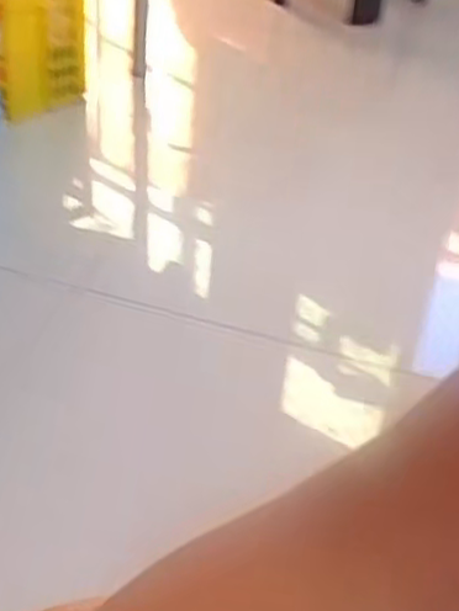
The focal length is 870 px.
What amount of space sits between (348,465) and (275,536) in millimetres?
38

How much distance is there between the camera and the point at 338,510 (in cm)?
29.4

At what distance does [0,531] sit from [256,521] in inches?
51.20

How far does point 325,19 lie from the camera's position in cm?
223.3

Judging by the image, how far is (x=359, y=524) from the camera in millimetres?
288

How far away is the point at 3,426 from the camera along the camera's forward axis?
147.2 centimetres

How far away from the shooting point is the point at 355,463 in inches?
11.91

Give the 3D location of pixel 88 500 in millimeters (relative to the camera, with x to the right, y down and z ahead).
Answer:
(-260, 362, 1562)

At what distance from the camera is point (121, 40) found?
2730 millimetres

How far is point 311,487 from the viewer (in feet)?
0.985

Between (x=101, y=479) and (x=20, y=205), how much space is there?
1.772 ft

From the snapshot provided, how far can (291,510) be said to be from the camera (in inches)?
11.52

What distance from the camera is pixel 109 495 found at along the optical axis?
1568mm

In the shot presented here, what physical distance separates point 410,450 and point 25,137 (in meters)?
1.586

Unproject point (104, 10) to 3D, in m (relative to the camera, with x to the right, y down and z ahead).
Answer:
(-0.371, -0.853, 2.629)

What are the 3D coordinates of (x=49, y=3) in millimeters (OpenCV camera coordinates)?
(-314, -520, 1555)

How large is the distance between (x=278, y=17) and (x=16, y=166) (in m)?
0.744

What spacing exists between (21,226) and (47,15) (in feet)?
1.218
